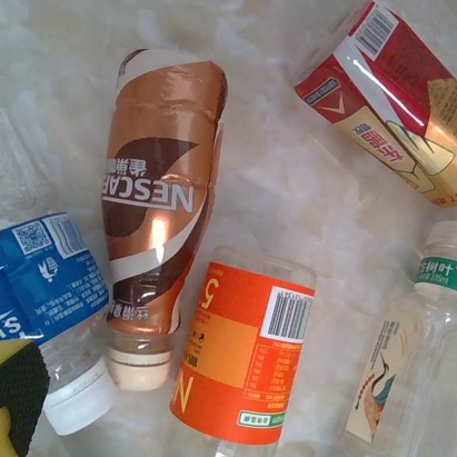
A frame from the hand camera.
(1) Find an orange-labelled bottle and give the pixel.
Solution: x=241, y=358
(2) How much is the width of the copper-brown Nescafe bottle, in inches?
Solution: 2.0
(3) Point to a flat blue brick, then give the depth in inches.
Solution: No flat blue brick in view
